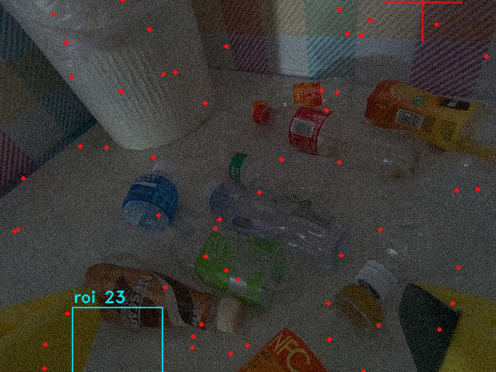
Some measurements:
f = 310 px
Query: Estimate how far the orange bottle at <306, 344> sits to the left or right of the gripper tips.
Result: Right by 45 millimeters
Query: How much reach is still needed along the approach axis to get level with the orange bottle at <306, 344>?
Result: About 85 millimeters
